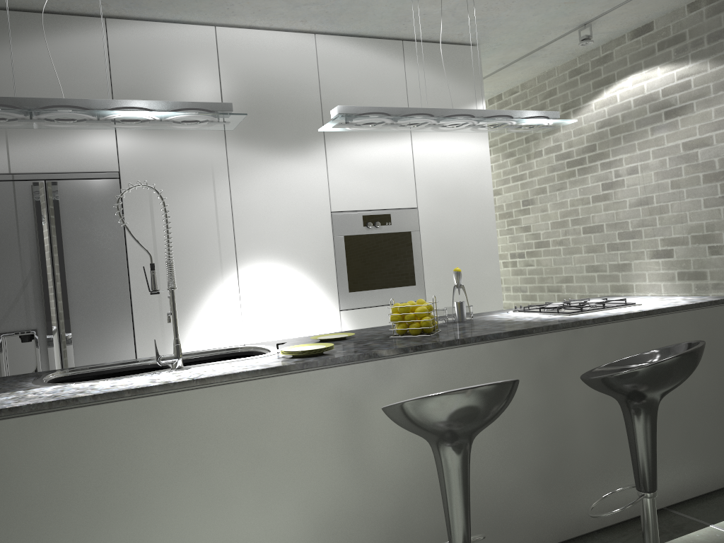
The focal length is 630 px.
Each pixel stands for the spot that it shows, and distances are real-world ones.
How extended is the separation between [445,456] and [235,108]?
294cm

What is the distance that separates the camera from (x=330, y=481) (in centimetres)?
234

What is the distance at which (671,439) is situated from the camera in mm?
3074

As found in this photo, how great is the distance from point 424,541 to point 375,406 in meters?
0.59

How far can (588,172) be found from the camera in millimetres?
5527

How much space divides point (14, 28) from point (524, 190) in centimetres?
458

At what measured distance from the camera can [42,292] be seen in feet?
11.8

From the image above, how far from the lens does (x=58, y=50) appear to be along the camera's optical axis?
147 inches

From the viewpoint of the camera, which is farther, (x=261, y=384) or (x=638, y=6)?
(x=638, y=6)

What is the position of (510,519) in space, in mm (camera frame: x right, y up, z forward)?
(630, -1055, 2669)

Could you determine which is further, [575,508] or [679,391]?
[679,391]

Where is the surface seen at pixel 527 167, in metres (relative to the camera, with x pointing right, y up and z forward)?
(1.65, 1.03, 6.26)

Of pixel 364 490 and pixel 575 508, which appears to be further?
pixel 575 508

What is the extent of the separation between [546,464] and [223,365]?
4.82 feet

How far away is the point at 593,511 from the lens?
286 centimetres

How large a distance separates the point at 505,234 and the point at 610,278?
58.1 inches

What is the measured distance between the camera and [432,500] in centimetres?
252

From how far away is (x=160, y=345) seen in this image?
392cm

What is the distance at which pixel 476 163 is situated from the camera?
4937 millimetres

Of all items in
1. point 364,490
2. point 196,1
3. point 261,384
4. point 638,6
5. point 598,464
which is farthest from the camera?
point 638,6

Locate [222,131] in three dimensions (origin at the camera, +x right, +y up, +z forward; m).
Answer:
(-0.92, 0.92, 4.13)

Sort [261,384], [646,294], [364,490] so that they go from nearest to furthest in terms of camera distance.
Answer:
1. [261,384]
2. [364,490]
3. [646,294]

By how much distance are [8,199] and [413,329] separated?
2.47 m
